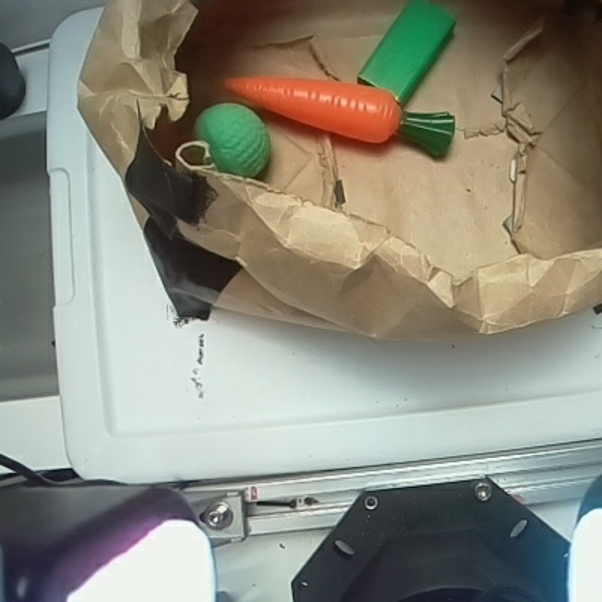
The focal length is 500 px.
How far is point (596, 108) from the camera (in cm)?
27.7
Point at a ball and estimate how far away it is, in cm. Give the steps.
Pixel: (233, 140)
Opposite edges: (193, 128), (271, 148)
Apparent size = sqrt((271 - 193)**2 + (148 - 128)**2) = 81 px
True size ~ 3.9 cm
Distance = focal length * true size / apparent size = 500 * 3.9 / 81 = 24.1 cm
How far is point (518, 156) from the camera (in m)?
0.279
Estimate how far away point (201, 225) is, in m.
0.175
